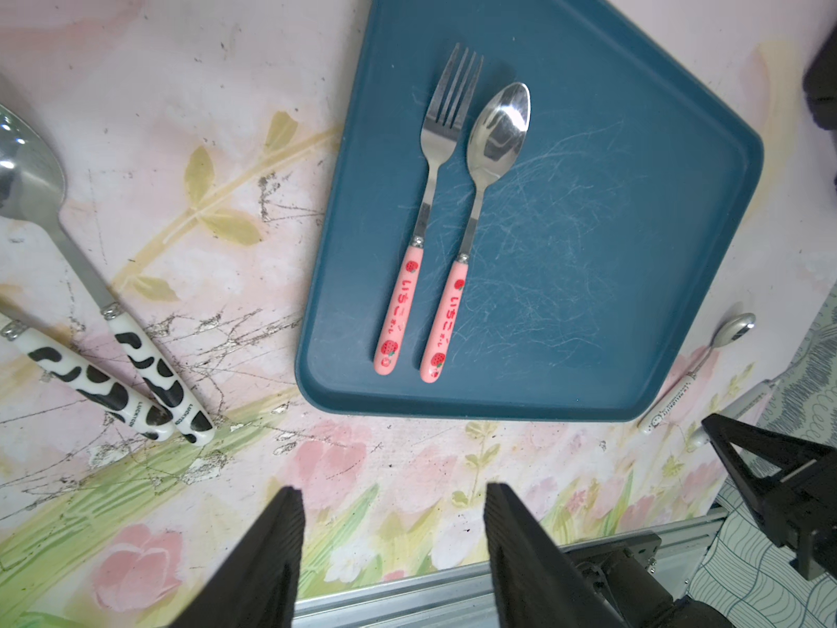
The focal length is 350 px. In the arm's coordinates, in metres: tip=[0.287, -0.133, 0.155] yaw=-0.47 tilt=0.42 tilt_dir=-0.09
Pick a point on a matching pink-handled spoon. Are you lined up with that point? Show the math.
Matching pink-handled spoon: at (503, 121)
Where the gripper would land: (309, 328)
Error right in the image ≈ 0.114 m
Error up in the image ≈ 0.109 m
Image right, in the arm's axes = (cos(yaw), sin(yaw)) = (cos(-0.47), sin(-0.47)) = (0.892, -0.453)
Image up, in the arm's axes = (-sin(yaw), cos(yaw)) = (0.453, 0.892)
Move = error right × image right + error up × image up = 0.114 × (0.892, -0.453) + 0.109 × (0.453, 0.892) = (0.151, 0.046) m
Target = tip + move = (0.287, -0.133) + (0.151, 0.046) = (0.438, -0.087) m
Length of the move = √(0.151² + 0.046²) = 0.158 m
Lined up (within 0.02 m)? 0.158 ≥ 0.02, so no
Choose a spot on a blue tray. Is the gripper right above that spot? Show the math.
Blue tray: at (611, 214)
Where the gripper would land: (309, 328)
Error right in the image ≈ 0.237 m
Error up in the image ≈ 0.055 m
Image right, in the arm's axes = (cos(yaw), sin(yaw)) = (cos(-0.47), sin(-0.47)) = (0.892, -0.453)
Image up, in the arm's axes = (-sin(yaw), cos(yaw)) = (0.453, 0.892)
Move = error right × image right + error up × image up = 0.237 × (0.892, -0.453) + 0.055 × (0.453, 0.892) = (0.236, -0.058) m
Target = tip + move = (0.287, -0.133) + (0.236, -0.058) = (0.523, -0.191) m
Length of the move = √(0.236² + (-0.058)²) = 0.243 m
Lined up (within 0.02 m)? 0.243 ≥ 0.02, so no
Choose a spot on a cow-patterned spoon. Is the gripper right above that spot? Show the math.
Cow-patterned spoon: at (95, 384)
Where the gripper would land: (309, 328)
Error right in the image ≈ -0.107 m
Error up in the image ≈ -0.011 m
Image right, in the arm's axes = (cos(yaw), sin(yaw)) = (cos(-0.47), sin(-0.47)) = (0.892, -0.453)
Image up, in the arm's axes = (-sin(yaw), cos(yaw)) = (0.453, 0.892)
Move = error right × image right + error up × image up = -0.107 × (0.892, -0.453) + (-0.011) × (0.453, 0.892) = (-0.100, 0.039) m
Target = tip + move = (0.287, -0.133) + (-0.100, 0.039) = (0.187, -0.094) m
Length of the move = √((-0.100)² + 0.039²) = 0.107 m
Lined up (within 0.02 m)? 0.107 ≥ 0.02, so no
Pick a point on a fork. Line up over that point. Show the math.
Fork: at (451, 101)
Where the gripper would land: (309, 328)
Error right in the image ≈ 0.086 m
Error up in the image ≈ 0.119 m
Image right, in the arm's axes = (cos(yaw), sin(yaw)) = (cos(-0.47), sin(-0.47)) = (0.892, -0.453)
Image up, in the arm's axes = (-sin(yaw), cos(yaw)) = (0.453, 0.892)
Move = error right × image right + error up × image up = 0.086 × (0.892, -0.453) + 0.119 × (0.453, 0.892) = (0.131, 0.067) m
Target = tip + move = (0.287, -0.133) + (0.131, 0.067) = (0.418, -0.066) m
Length of the move = √(0.131² + 0.067²) = 0.147 m
Lined up already (within 0.02 m)? 0.147 ≥ 0.02, so no
